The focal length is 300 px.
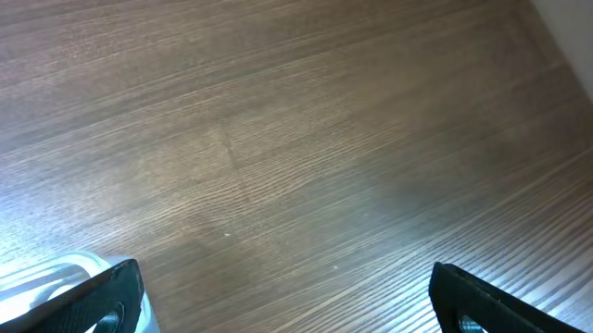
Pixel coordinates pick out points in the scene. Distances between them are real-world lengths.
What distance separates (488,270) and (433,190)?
0.12m

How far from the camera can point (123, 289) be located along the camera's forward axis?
8.3cm

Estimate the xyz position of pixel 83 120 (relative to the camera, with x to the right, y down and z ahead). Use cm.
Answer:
(-21.9, -4.7, 31.1)

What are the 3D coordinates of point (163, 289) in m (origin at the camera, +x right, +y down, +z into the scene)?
(-0.128, 0.123, 0.293)

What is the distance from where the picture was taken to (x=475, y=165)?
0.38 m

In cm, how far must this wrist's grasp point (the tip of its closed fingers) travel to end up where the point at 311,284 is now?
24.1

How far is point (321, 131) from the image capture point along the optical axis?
0.35m

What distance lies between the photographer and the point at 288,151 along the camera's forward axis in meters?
0.34

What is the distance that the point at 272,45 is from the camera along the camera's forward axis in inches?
14.25

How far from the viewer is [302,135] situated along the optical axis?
0.35m

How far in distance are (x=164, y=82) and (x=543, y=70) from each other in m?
0.51

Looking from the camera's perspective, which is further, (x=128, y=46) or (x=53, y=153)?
(x=128, y=46)

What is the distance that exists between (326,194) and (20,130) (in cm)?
32.1

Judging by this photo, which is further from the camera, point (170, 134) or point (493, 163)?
point (493, 163)

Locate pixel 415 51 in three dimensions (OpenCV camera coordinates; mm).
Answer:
(160, -150, 394)

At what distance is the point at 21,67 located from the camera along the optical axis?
31.1 cm

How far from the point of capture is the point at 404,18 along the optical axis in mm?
402

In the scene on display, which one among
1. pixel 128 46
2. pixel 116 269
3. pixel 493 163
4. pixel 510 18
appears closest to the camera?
pixel 116 269

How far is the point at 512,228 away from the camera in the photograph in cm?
36.8

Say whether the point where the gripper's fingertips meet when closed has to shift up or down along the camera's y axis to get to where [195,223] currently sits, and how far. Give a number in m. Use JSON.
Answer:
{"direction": "down", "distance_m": 0.025}

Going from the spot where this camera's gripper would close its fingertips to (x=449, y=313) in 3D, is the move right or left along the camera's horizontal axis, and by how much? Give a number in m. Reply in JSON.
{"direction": "right", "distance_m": 0.045}

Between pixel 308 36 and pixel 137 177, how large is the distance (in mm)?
257

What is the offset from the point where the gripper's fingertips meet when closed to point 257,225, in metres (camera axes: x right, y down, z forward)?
(-0.039, 0.029, 0.224)

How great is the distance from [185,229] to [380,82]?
0.937 feet

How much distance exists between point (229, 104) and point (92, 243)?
19.8cm

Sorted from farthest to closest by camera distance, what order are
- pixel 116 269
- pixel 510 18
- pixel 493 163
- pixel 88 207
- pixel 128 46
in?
pixel 510 18 > pixel 493 163 > pixel 128 46 > pixel 88 207 > pixel 116 269

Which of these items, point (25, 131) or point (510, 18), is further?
point (510, 18)
